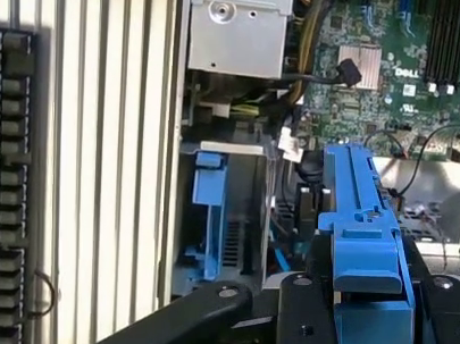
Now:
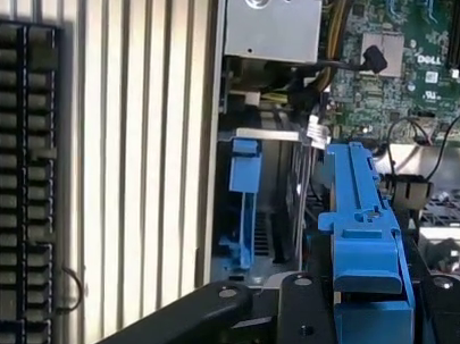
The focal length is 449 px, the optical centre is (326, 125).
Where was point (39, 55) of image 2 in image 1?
[14, 60]
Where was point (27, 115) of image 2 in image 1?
[1, 120]
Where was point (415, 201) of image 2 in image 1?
hidden
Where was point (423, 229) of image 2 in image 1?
hidden
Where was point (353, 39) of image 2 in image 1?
[331, 50]
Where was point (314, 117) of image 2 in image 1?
[286, 129]
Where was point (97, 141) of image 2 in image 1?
[72, 147]
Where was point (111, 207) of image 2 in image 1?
[86, 212]
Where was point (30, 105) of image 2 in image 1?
[4, 110]
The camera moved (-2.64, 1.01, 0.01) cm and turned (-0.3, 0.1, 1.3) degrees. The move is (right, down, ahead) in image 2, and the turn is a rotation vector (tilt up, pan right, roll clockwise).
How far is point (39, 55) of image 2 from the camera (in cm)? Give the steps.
Same point in image 1: (14, 60)
Lens distortion: too large to triangulate
Depth ≈ 41.1 cm
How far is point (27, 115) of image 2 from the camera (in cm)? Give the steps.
Same point in image 1: (1, 120)
Lens distortion: too large to triangulate
Depth ≈ 41.1 cm
